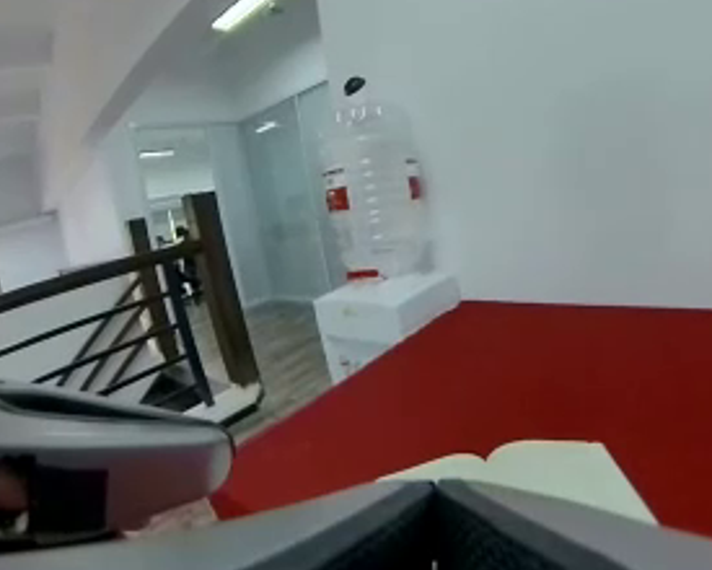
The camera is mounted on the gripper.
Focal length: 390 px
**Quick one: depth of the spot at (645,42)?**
23.6 in

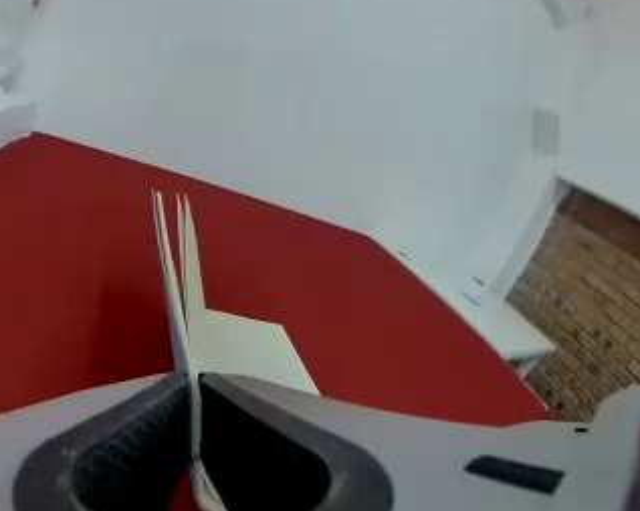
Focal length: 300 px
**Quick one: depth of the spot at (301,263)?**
25.7 in

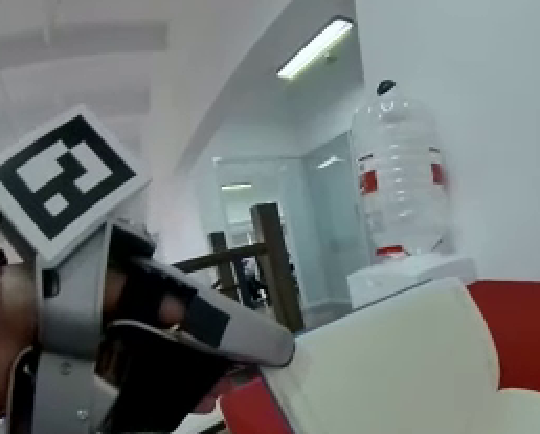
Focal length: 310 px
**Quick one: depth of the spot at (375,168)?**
35.2 in

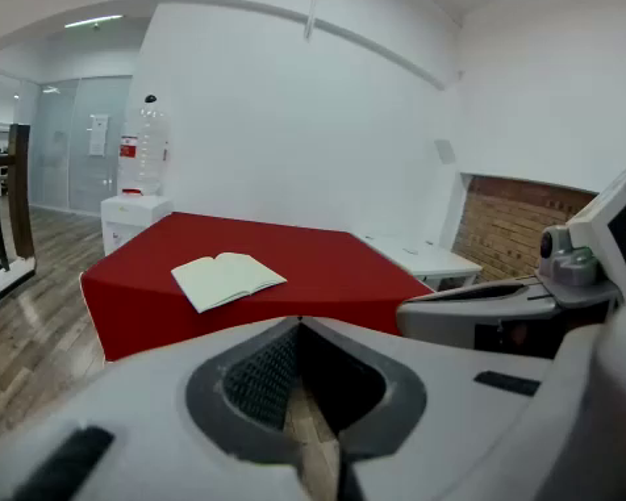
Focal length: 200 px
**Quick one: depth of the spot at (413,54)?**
41.0 in

